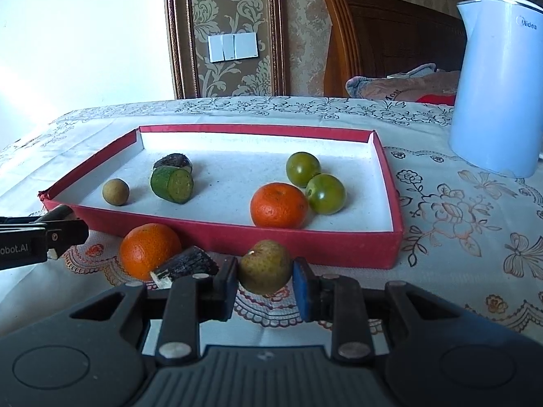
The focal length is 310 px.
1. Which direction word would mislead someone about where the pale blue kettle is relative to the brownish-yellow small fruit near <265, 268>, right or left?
left
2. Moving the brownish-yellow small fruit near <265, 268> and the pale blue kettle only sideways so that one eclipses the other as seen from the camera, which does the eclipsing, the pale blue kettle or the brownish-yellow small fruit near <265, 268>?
the brownish-yellow small fruit
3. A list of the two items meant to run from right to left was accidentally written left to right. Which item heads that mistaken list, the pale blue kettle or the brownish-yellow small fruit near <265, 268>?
the brownish-yellow small fruit
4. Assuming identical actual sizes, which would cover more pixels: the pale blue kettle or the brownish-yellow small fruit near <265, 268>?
the brownish-yellow small fruit
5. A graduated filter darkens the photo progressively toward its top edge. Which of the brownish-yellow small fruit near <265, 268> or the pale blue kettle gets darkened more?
the pale blue kettle
